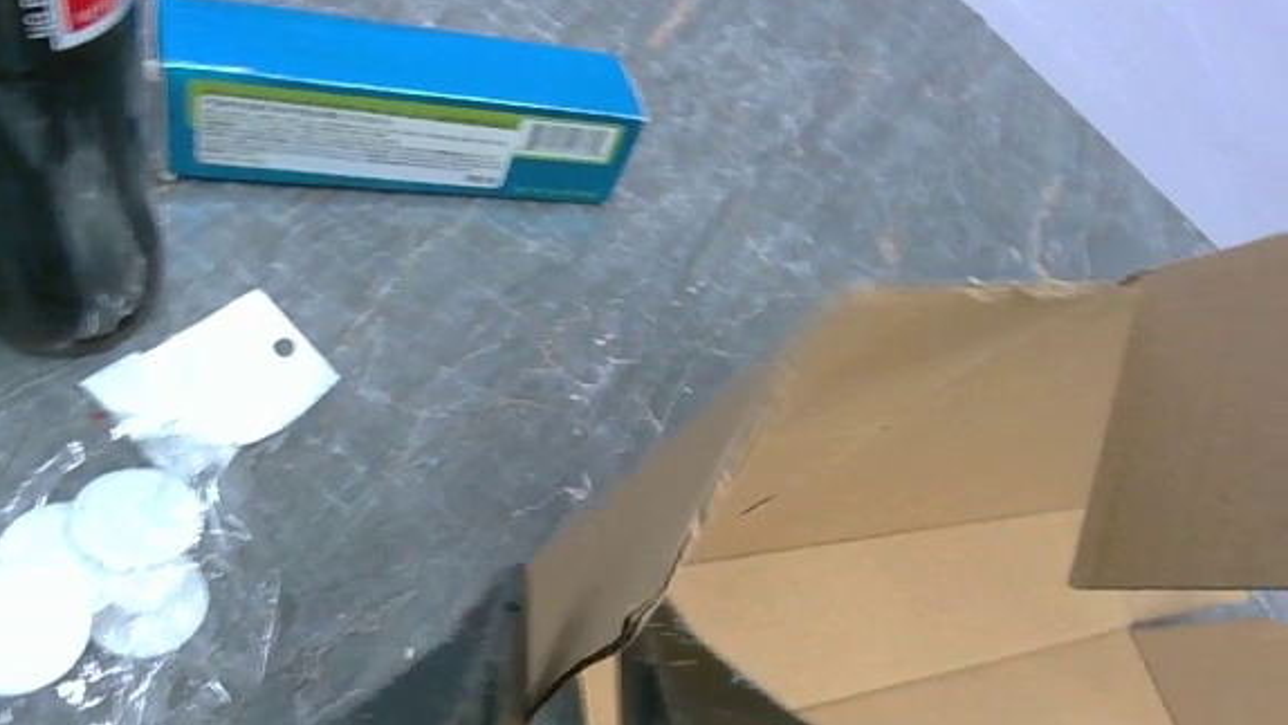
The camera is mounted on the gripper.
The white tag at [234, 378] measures 7 centimeters across.
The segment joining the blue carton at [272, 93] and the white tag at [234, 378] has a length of 10 centimeters.
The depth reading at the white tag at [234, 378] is 30 centimeters.
